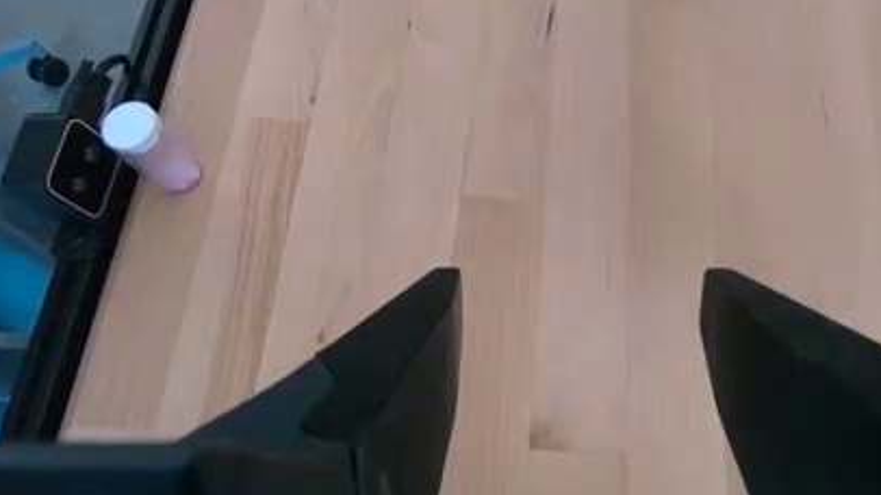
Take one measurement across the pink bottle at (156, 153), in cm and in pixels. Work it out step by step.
Real span: about 6.0 cm
Edge pixels: (113, 110), (190, 187)
Span in the image = sqrt((190 - 113)^2 + (187 - 110)^2) = 109 px
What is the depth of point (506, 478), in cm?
33.4
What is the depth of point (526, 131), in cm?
40.8
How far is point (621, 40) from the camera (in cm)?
43.1
